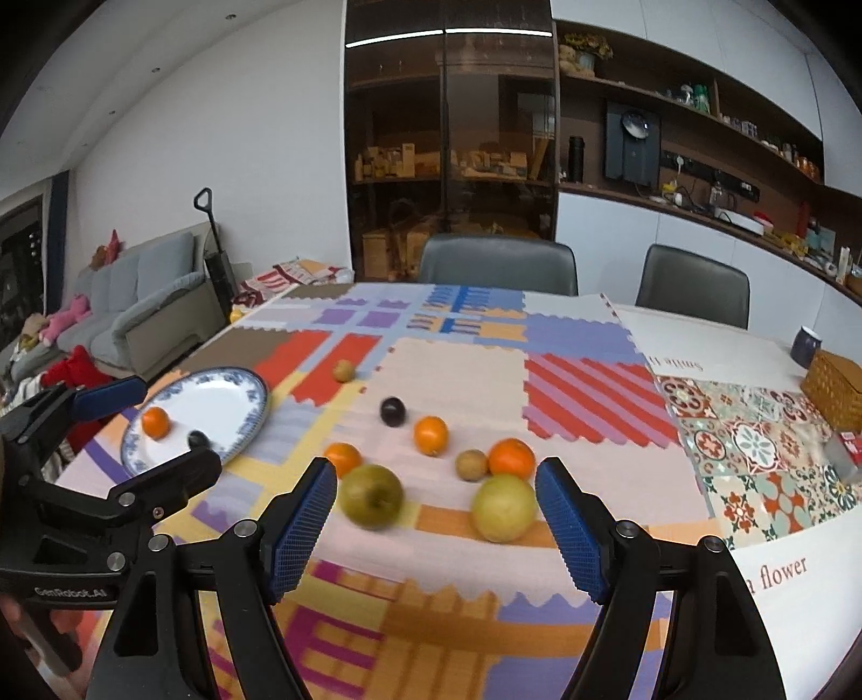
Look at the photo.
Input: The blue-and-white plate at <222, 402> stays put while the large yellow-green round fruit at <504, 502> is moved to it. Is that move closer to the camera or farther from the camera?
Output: farther
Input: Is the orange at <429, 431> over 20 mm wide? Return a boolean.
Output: true
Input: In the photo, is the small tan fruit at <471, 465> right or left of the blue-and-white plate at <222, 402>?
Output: right
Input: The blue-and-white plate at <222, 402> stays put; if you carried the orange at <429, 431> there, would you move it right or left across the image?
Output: left
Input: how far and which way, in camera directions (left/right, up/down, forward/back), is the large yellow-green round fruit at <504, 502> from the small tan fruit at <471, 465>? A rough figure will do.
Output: right 16 mm, down 10 mm, back 57 mm
